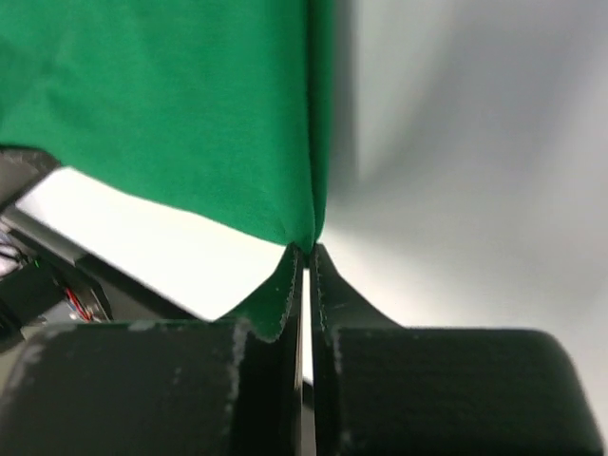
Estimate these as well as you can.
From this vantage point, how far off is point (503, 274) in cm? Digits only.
14.3
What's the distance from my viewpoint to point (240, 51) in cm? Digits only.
15.0
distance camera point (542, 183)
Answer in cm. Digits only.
12.2
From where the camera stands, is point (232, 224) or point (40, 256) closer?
point (232, 224)
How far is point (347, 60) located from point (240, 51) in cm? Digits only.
4.3
